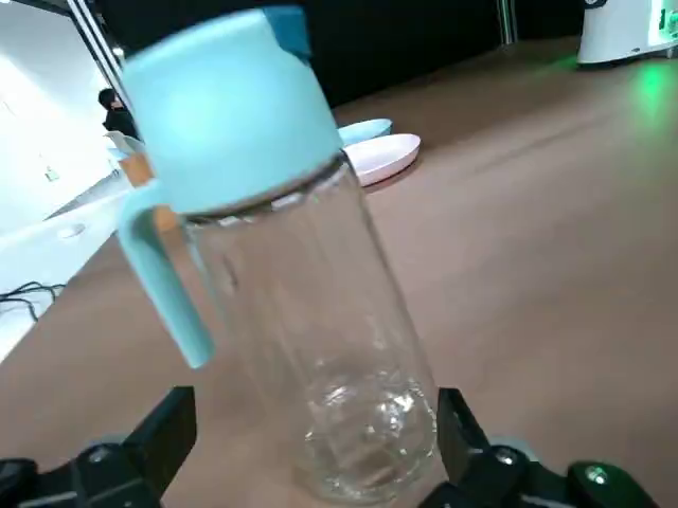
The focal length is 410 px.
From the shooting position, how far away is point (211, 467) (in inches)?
9.43

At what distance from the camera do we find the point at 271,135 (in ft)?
0.403

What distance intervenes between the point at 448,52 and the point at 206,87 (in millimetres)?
1364

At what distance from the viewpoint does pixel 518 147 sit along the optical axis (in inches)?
20.31

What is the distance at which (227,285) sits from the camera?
0.143 m

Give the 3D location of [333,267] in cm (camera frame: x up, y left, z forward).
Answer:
(-0.3, 0.3, 14.0)

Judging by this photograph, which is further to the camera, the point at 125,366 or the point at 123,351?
the point at 123,351

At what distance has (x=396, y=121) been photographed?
2.817 ft

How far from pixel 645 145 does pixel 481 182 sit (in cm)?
16.0

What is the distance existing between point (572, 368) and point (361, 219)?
0.509ft

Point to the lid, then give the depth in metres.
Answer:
[229,106], 0.119 metres

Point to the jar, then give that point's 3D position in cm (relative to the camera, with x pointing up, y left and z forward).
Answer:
[317,349], at (-3.3, 0.9, 15.1)

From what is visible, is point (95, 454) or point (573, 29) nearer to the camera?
point (95, 454)

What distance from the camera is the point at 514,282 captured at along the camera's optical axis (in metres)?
0.295

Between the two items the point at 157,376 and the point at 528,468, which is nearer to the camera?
the point at 528,468

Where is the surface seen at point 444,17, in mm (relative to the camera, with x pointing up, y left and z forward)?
(735, -314, 1235)

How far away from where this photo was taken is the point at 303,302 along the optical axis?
5.63 inches

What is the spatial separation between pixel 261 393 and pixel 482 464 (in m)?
0.210

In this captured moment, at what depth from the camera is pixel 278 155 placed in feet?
0.407
